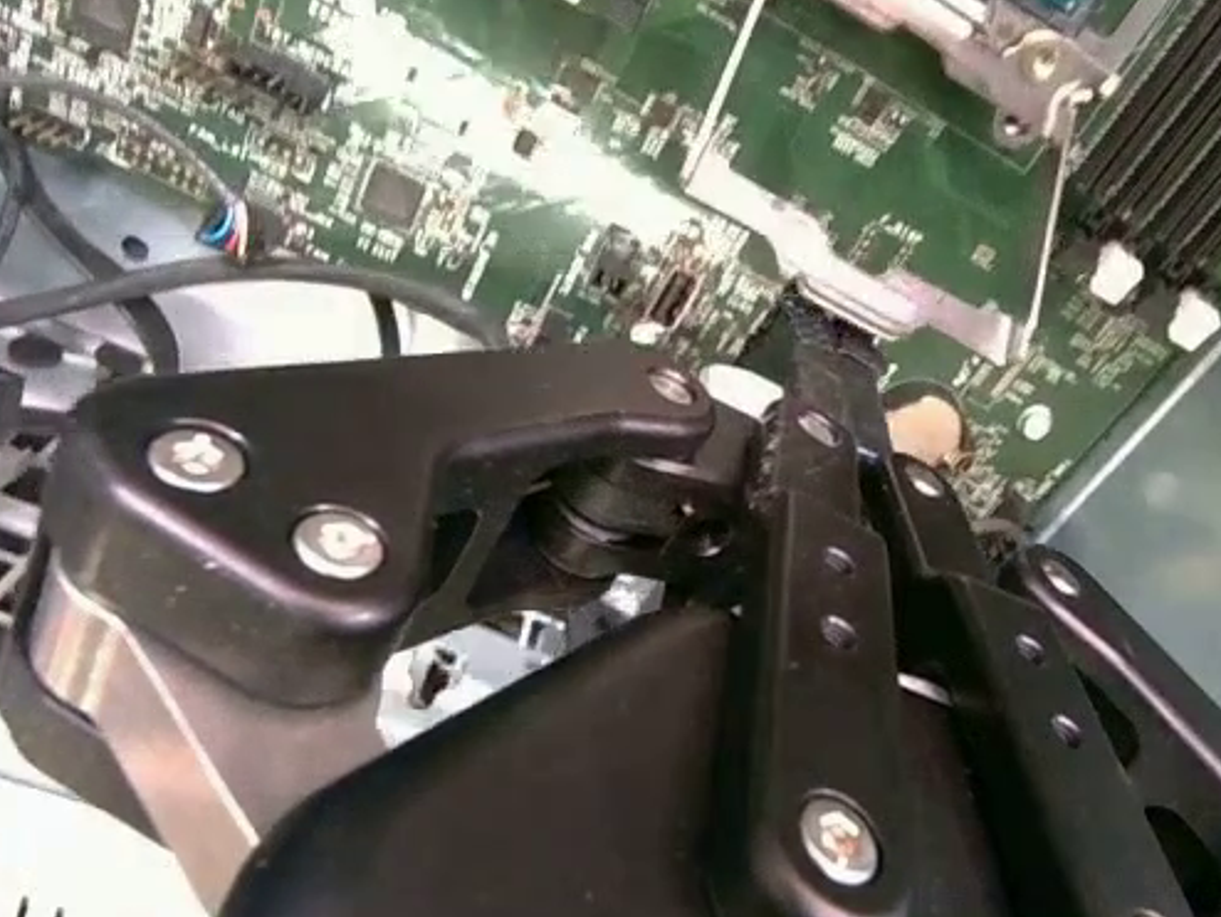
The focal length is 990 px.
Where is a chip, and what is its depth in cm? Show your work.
Position in the image: (102, 11)
Edge pixels: (69, 3), (136, 20)
Size in the image = sqrt((136 - 69)^2 + (20 - 3)^2) = 69 px
Physical size ≈ 1.2 cm
Distance = focal length * physical size / size in the image = 990 * 1.2 / 69 = 17.2 cm
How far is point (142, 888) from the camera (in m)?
0.186
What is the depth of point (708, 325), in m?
0.213
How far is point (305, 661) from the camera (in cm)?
6.5
